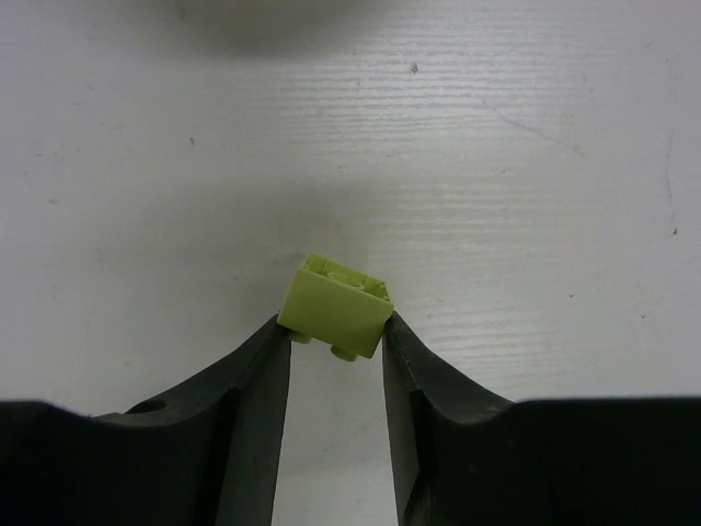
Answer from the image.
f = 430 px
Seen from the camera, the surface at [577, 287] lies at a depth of 7.1 inches.
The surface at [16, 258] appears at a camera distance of 6.7 inches.
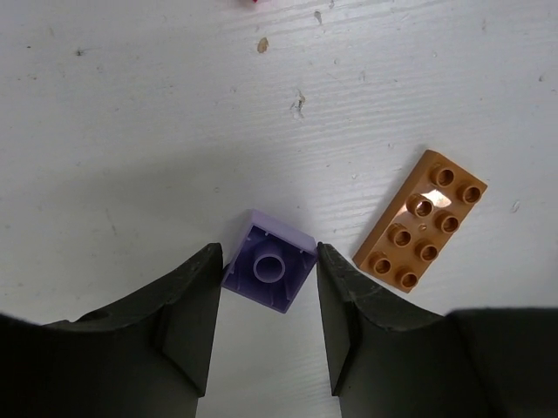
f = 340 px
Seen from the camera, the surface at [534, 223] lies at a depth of 6.8 inches.
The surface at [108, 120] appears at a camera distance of 5.4 inches.
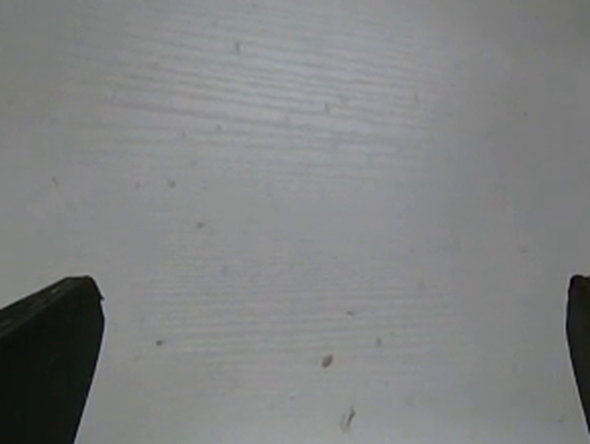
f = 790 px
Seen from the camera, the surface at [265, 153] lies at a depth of 12.9 inches.
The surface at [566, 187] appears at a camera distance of 14.6 inches.
